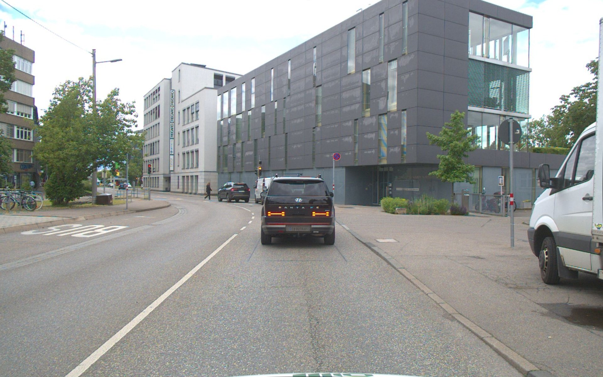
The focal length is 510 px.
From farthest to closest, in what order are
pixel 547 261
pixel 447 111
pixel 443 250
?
1. pixel 447 111
2. pixel 443 250
3. pixel 547 261

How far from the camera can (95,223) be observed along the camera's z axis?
65.7 feet

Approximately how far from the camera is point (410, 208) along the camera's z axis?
1141 inches

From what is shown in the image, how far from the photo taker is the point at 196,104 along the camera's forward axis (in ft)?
252

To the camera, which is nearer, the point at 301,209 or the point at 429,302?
the point at 429,302

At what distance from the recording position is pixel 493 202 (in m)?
28.0

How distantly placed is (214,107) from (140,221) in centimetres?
5222

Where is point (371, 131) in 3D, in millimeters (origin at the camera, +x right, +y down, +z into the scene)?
(4478, -3502, 34765)

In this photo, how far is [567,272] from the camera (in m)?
7.26

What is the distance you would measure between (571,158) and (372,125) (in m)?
27.7

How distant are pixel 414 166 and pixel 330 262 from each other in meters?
26.6

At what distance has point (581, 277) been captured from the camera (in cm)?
719

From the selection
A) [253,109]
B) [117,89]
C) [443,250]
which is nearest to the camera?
[443,250]

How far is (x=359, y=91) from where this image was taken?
36.3 meters

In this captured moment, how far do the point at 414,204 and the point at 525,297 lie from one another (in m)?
22.4

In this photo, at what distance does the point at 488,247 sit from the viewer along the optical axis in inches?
467

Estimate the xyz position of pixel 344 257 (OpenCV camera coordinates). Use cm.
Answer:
(82, 146, 1079)

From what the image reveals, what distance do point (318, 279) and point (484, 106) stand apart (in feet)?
94.9

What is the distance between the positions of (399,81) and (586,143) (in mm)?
25629

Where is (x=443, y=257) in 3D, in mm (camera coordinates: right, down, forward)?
(2762, 1376, 10231)

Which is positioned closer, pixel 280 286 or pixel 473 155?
pixel 280 286

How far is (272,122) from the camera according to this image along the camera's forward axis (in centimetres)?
5036

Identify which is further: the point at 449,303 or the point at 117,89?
the point at 117,89
